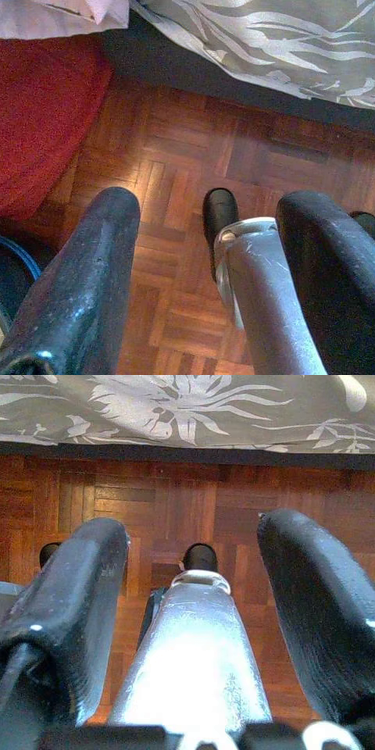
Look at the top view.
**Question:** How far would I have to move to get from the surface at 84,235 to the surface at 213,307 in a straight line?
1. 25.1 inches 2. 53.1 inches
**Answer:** 1

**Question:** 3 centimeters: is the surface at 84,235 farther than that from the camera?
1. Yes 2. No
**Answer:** 1

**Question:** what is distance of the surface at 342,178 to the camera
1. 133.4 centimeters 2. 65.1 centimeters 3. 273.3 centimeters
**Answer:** 2

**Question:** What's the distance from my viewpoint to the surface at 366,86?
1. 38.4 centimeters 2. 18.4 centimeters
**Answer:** 1

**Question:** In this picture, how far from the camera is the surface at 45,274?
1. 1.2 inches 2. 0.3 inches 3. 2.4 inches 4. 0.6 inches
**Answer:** 3

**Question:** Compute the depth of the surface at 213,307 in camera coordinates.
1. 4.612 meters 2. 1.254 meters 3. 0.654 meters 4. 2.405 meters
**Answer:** 3

